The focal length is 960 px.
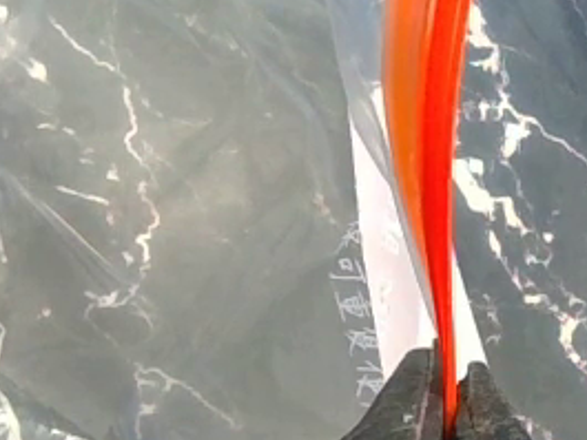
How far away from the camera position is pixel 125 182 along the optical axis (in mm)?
342

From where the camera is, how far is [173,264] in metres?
0.341

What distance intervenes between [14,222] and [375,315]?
12.8 cm

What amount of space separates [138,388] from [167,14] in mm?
134

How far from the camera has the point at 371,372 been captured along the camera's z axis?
1.163 feet

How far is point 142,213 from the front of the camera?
0.342 meters

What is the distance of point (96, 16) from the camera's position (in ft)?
1.154

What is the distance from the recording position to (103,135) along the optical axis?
1.127ft

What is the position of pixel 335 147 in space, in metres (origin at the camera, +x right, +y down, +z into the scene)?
(0.017, -0.027, 0.368)

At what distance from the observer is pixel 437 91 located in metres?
0.118

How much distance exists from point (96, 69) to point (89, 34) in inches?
0.50

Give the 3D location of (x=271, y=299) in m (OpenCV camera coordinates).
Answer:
(-0.006, 0.029, 0.349)

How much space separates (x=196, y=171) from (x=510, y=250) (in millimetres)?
130

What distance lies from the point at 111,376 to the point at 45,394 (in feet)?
0.068

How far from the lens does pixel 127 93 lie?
34.9 centimetres

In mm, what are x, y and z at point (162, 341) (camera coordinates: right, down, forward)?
(-42, 41, 334)

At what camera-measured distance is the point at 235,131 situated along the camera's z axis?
0.359 meters

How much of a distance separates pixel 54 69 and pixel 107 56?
0.019m
